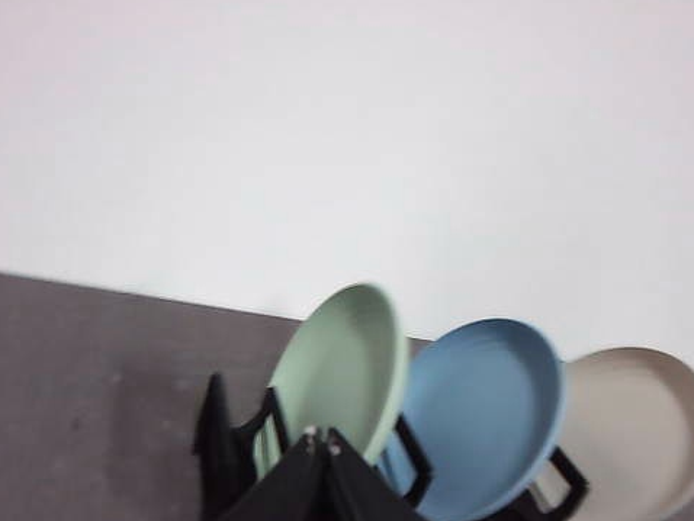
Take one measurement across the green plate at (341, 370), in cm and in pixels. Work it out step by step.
Physical size ≈ 11.6 cm
Opposite edges: (326, 426), (364, 285)
Size in pixels = √((364 − 326)² + (426 − 285)²) = 146 px
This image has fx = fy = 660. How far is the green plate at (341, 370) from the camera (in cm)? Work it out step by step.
Distance = focal length × physical size ÷ size in pixels = 660 × 11.6 ÷ 146 = 52.4 cm
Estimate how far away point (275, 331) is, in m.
0.807
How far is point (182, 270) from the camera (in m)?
0.839
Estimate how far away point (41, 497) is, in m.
0.457
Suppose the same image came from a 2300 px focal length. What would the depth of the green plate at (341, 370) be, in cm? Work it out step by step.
Distance = focal length × physical size ÷ size in pixels = 2300 × 11.6 ÷ 146 = 182.7 cm
